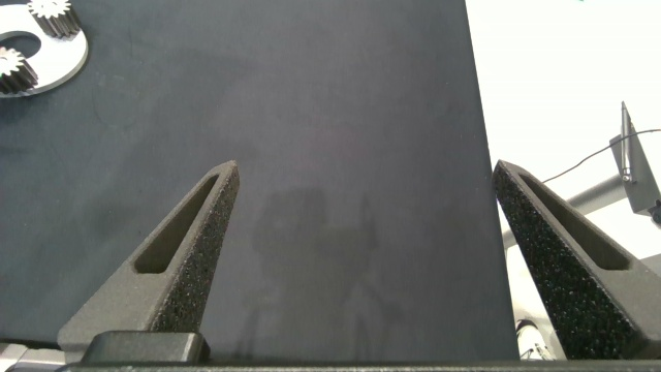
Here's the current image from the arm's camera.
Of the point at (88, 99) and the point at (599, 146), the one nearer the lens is the point at (88, 99).
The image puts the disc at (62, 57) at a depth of 387 millimetres.
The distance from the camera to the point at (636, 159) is 591 millimetres.
